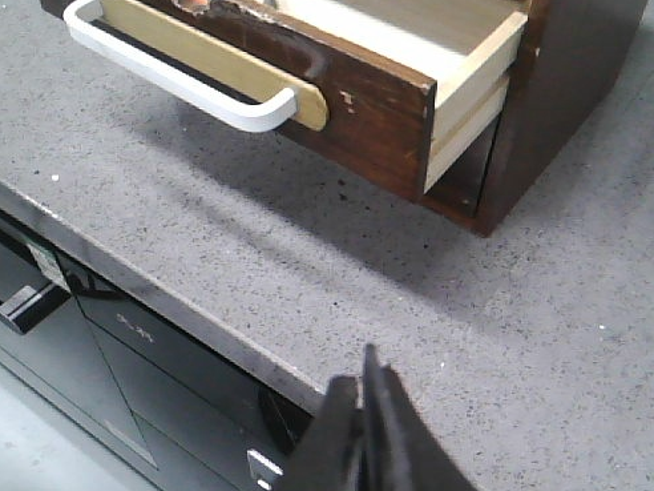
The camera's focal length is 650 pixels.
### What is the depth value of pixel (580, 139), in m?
I'd estimate 0.560 m.

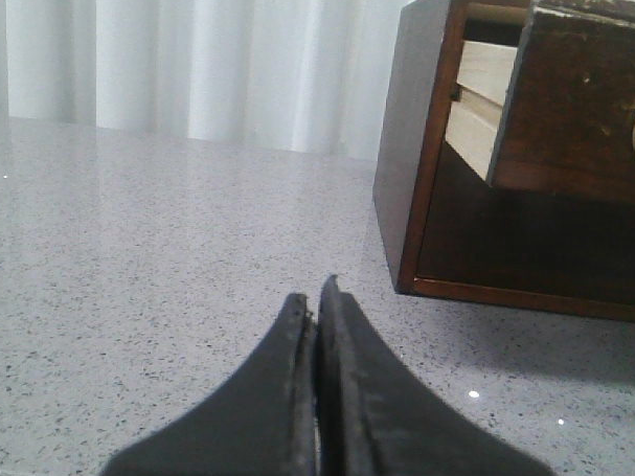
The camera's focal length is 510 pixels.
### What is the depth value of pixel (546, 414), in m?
I'd estimate 0.269 m.

